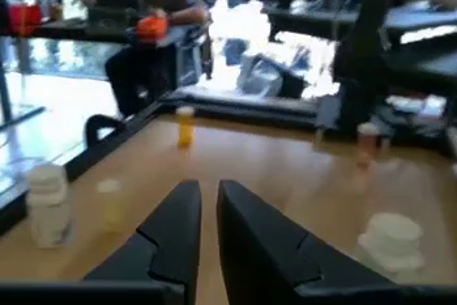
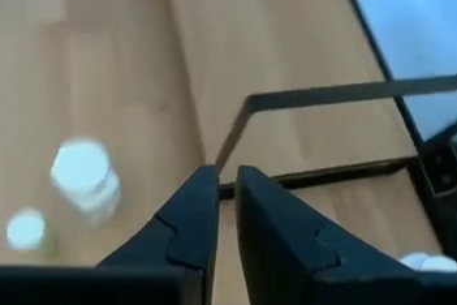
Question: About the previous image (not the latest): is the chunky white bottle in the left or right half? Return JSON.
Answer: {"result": "left"}

